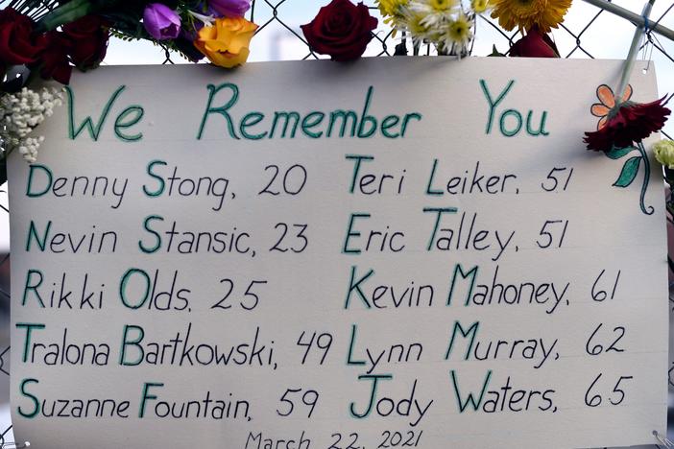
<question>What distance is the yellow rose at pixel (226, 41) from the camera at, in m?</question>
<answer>0.900 meters</answer>
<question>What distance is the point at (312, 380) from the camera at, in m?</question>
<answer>0.928 meters</answer>
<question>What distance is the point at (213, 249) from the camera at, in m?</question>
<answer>0.922 meters</answer>
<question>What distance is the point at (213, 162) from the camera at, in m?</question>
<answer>0.921 meters</answer>
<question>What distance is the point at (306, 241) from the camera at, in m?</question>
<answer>0.924 meters</answer>
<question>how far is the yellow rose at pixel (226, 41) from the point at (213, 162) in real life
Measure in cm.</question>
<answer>10.6 centimeters</answer>
